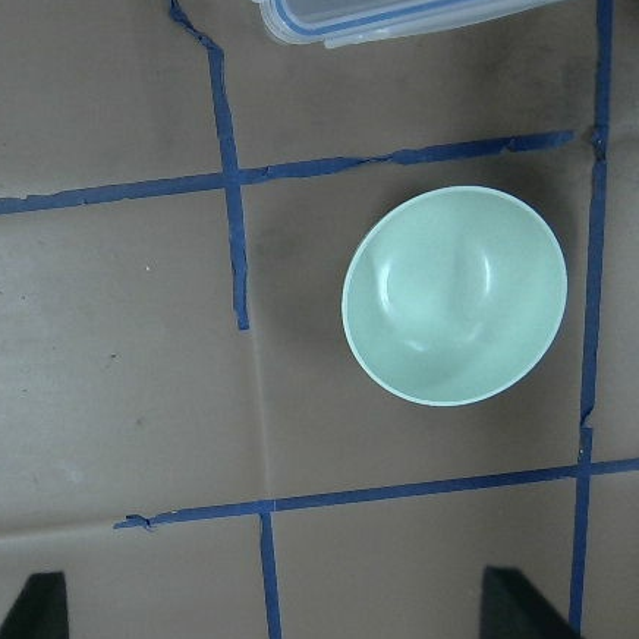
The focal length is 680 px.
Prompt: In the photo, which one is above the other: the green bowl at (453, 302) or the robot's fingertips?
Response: The green bowl at (453, 302).

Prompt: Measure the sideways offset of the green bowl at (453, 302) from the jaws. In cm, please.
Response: Right by 14.4 centimeters.

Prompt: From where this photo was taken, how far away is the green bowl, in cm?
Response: Approx. 45.6 centimeters.

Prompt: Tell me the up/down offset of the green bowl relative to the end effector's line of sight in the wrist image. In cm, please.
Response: Up by 5.6 centimeters.

